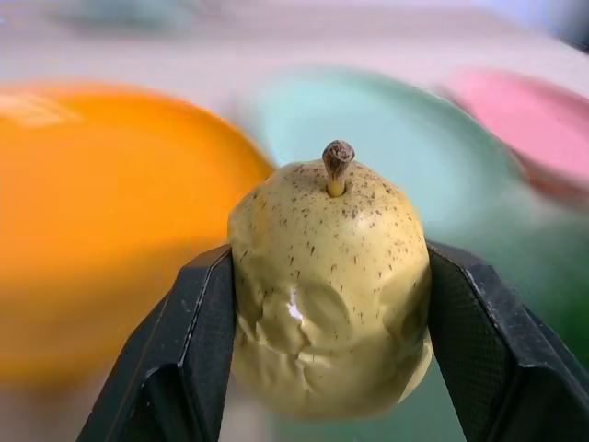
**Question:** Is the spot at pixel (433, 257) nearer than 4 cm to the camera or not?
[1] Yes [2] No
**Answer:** 2

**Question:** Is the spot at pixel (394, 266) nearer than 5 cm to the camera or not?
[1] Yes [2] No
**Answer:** 2

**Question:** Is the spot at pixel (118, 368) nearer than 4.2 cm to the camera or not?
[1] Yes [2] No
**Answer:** 2

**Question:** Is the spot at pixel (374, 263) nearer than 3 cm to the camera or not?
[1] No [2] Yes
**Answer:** 1

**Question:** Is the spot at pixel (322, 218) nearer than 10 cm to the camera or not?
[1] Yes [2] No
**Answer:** 1

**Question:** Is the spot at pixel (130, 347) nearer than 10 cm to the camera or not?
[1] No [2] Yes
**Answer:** 2

